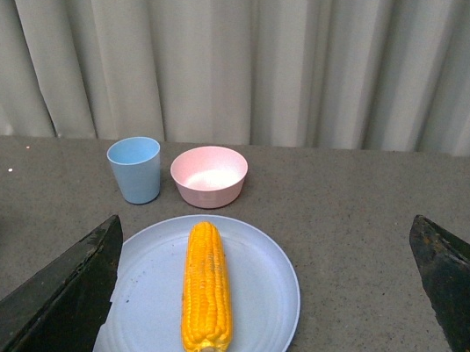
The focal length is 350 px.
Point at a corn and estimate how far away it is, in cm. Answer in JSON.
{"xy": [206, 310], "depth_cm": 32.9}
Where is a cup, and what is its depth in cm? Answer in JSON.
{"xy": [141, 149], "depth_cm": 56.5}
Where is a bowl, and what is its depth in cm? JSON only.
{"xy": [209, 172], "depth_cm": 60.7}
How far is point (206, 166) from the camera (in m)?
0.609
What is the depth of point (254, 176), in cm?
60.9
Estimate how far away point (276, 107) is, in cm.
67.1
